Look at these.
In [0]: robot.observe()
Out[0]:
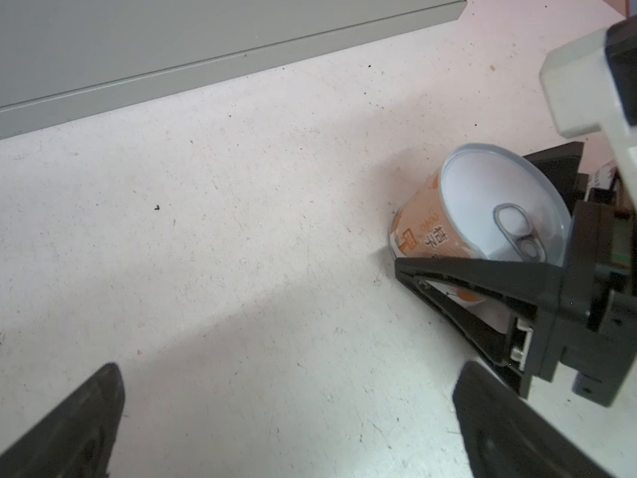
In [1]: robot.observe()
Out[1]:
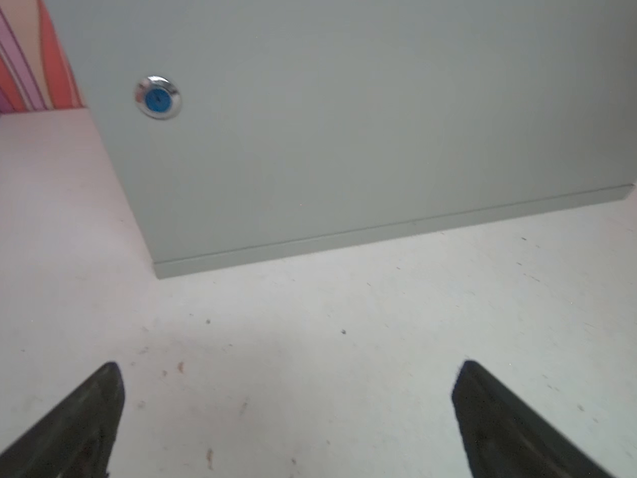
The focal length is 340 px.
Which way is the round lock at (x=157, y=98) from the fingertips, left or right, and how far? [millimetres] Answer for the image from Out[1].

80 left

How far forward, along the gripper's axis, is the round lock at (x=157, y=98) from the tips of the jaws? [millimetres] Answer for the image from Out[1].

154

